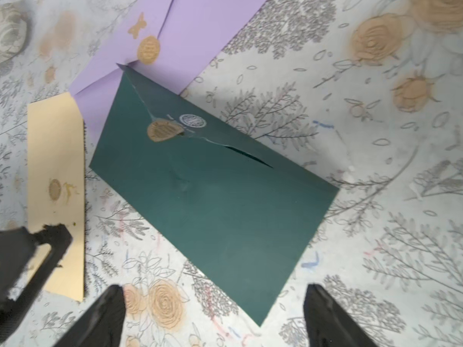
Numbering the items starting from the image's left edge, which gets number 1, the green envelope at (208, 201) or the tan envelope at (55, 168)?
=> the tan envelope
Spin the picture a full turn in its own plane. Which side of the green envelope at (208, 201) is the tan envelope at (55, 168) on then, right or left?
=> left
Would the green envelope at (208, 201) need a longer hook than the tan envelope at (55, 168) to pull it in to the camera?
=> no
If a second camera were placed far out along the first camera's view direction, facing back at it, which object would it see as more distant, the green envelope at (208, 201) or the tan envelope at (55, 168)?
=> the green envelope
